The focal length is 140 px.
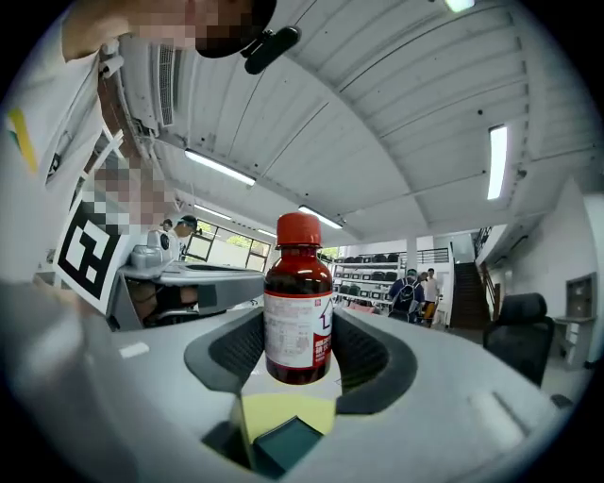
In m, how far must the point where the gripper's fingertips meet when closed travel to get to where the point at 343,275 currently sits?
4.101

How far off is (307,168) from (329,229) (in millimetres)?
2397

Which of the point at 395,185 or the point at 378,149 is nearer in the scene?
the point at 378,149

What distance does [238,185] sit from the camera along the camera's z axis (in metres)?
2.954

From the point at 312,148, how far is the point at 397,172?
3.914ft

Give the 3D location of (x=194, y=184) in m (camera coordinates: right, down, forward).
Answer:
(-2.751, -1.424, 3.165)

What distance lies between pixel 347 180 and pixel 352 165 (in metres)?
0.352

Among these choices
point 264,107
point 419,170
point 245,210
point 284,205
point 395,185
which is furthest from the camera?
point 245,210

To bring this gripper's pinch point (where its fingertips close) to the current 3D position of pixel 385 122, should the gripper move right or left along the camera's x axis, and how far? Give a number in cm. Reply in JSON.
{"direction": "right", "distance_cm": 95.9}

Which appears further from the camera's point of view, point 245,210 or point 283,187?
point 245,210

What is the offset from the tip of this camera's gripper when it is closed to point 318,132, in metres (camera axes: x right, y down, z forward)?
(0.254, -1.371, 1.429)

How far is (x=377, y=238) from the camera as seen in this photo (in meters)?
3.680

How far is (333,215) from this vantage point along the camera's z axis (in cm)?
351.0

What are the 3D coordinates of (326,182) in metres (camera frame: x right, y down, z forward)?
(0.486, -0.991, 2.421)

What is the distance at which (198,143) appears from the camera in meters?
1.891

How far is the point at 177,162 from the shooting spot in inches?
93.39

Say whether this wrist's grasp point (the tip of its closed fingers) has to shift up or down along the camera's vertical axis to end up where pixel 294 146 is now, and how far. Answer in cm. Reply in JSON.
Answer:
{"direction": "up", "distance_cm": 134.5}

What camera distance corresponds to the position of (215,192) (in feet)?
11.272

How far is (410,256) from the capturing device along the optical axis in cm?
284.3

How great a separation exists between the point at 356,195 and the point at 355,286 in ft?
7.494

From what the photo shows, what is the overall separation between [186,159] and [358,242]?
195.02 inches

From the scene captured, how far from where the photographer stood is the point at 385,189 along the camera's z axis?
2.184 meters

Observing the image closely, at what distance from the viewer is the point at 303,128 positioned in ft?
4.982

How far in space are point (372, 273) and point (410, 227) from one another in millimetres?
1478

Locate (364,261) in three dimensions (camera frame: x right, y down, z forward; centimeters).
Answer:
(169.5, 61.1, 344.7)

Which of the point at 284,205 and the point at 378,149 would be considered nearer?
the point at 378,149

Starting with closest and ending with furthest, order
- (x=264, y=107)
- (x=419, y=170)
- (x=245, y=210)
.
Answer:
(x=264, y=107)
(x=419, y=170)
(x=245, y=210)
